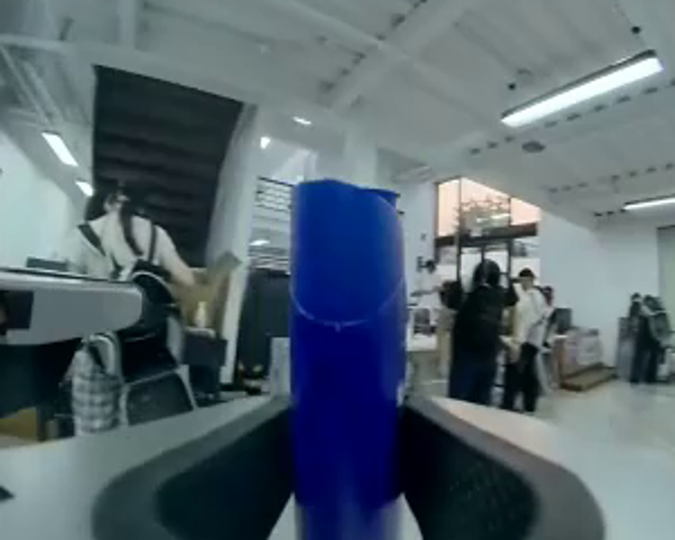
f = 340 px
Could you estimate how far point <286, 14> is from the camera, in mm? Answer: 1863 mm
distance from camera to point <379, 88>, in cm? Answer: 269.4 cm
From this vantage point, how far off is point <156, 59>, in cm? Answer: 202.3 cm
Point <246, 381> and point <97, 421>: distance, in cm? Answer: 150.2 cm
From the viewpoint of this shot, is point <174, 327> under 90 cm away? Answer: no
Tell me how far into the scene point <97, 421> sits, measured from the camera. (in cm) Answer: 119.8 cm
